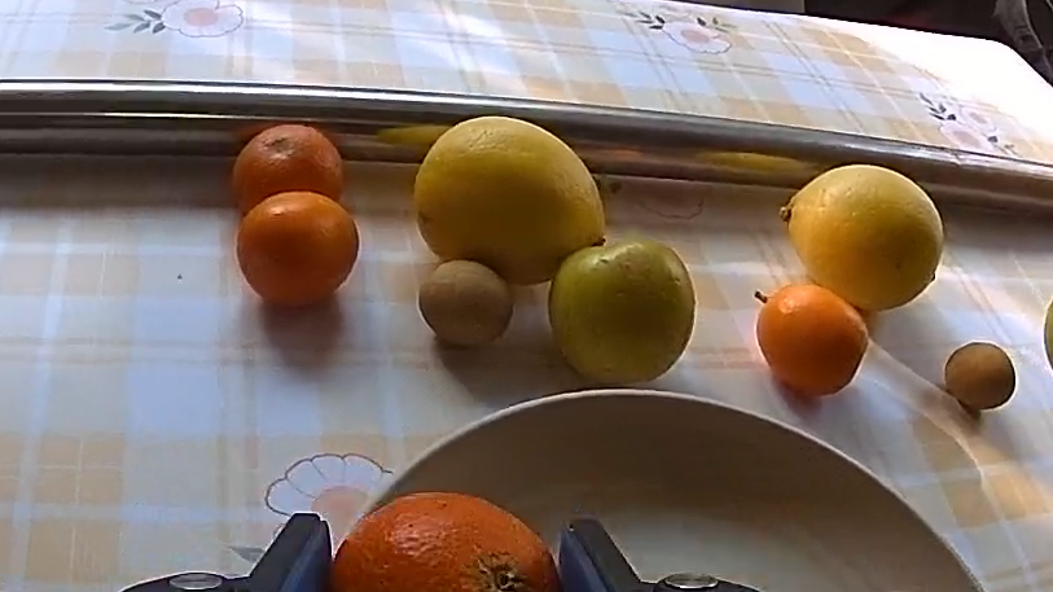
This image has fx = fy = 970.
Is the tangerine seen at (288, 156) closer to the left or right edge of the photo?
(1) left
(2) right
(1)

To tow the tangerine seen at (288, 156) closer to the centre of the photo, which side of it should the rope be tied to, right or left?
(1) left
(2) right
(2)

